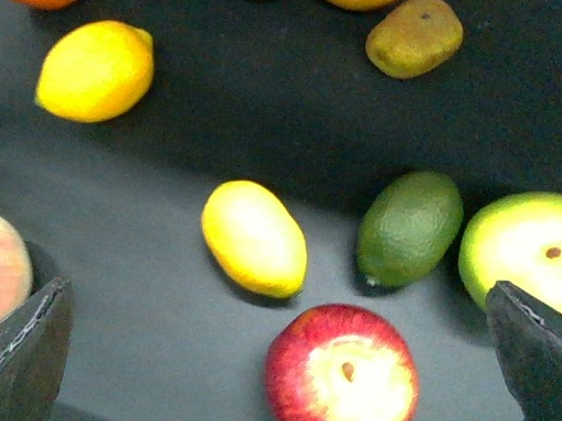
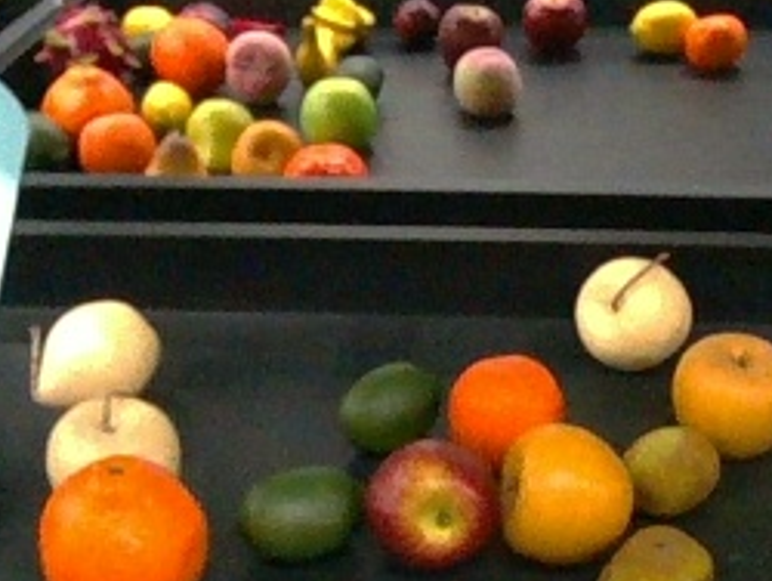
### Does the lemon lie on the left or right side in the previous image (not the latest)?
Left

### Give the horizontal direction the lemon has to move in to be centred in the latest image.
Left

